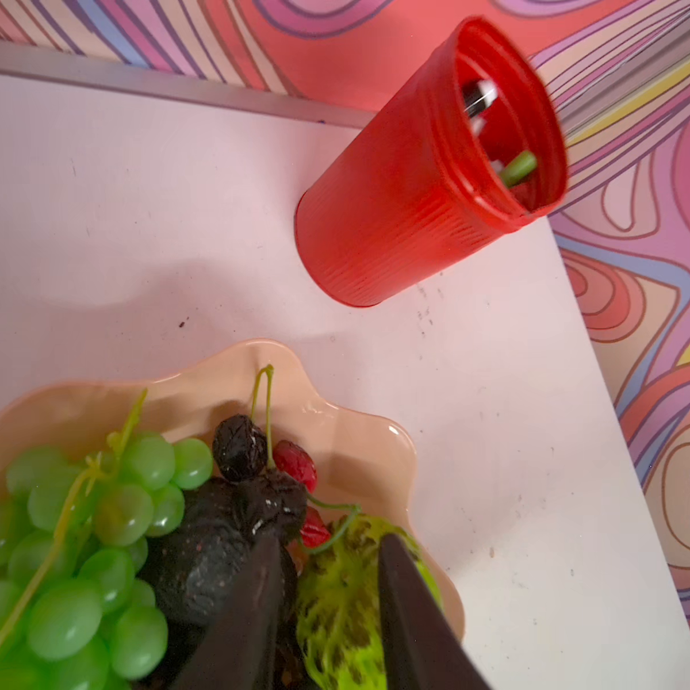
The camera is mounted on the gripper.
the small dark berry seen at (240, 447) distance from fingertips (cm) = 9.8
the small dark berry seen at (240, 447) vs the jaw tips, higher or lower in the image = higher
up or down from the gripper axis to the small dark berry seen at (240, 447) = down
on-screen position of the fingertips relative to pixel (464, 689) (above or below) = above
